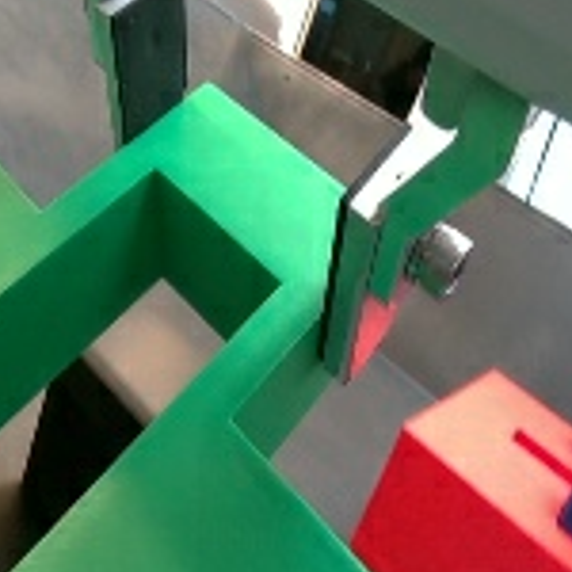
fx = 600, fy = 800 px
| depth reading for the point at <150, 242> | 16.0 cm |
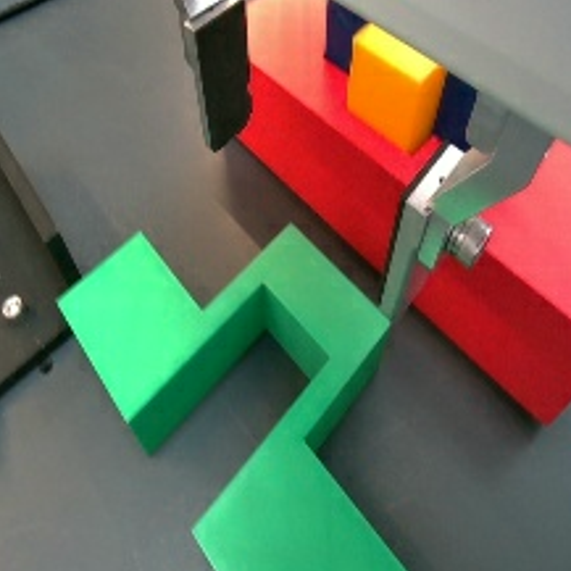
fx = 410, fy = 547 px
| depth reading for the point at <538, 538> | 16.4 cm |
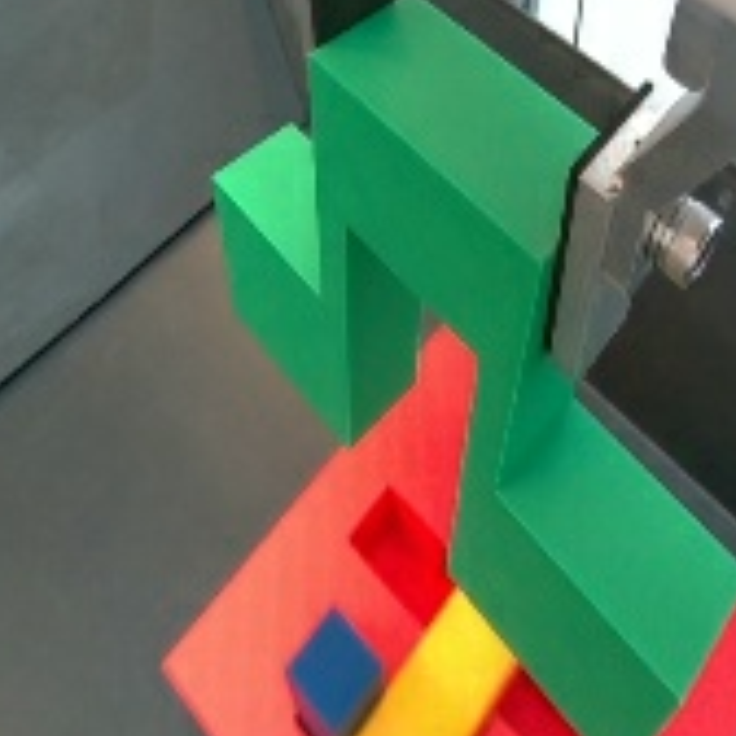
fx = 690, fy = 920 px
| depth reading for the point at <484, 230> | 12.3 cm |
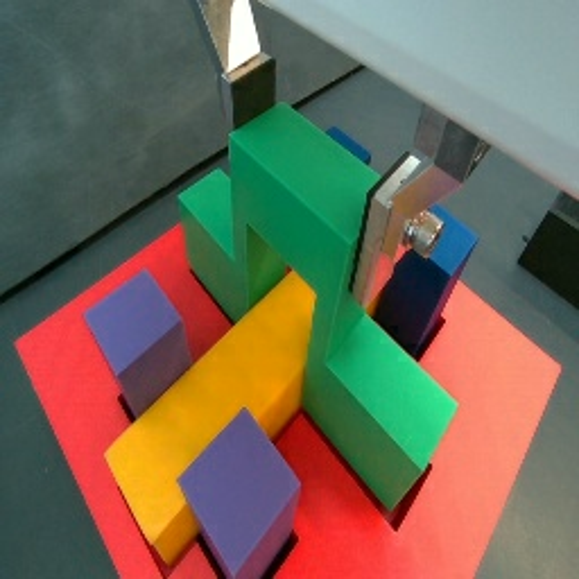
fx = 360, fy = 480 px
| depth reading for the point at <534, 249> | 31.0 cm |
